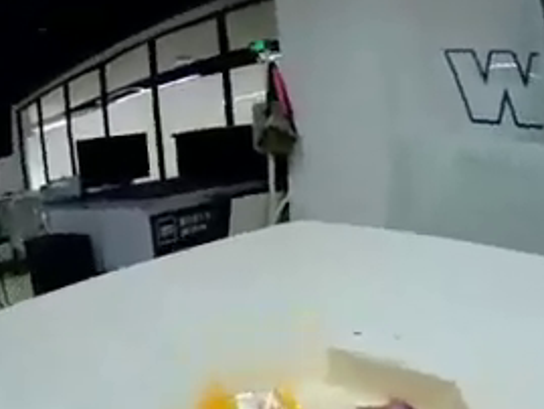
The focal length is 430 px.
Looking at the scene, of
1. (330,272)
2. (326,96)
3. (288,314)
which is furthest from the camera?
(326,96)

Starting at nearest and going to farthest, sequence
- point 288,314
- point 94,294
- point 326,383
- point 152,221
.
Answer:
1. point 326,383
2. point 288,314
3. point 94,294
4. point 152,221

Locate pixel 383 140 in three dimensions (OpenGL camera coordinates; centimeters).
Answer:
(65.5, 40.0, -245.9)

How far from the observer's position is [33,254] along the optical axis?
2.38 metres

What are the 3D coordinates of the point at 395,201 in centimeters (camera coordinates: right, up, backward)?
(32.1, 2.0, -108.8)

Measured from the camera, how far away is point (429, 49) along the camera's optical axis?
233.3 centimetres

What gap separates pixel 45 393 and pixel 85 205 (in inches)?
89.57

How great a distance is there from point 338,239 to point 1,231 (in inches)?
177.56

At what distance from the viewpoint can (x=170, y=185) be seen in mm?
2824

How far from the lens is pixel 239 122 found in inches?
149.62

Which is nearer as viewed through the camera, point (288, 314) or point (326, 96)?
point (288, 314)

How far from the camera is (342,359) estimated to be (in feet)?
1.06

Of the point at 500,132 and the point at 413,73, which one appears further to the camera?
the point at 413,73

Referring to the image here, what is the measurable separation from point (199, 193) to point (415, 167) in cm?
152.0

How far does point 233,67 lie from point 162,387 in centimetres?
370.2

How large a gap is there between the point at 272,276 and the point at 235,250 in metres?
0.20

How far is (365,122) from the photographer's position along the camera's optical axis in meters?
2.50

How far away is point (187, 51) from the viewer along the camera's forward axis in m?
3.97

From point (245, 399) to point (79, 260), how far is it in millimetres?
2399

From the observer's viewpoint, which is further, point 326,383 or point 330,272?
point 330,272

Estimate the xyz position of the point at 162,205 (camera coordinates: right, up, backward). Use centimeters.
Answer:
(-56.6, 0.5, -218.8)

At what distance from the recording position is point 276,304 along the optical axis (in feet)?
1.76

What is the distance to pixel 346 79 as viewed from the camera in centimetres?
251.4
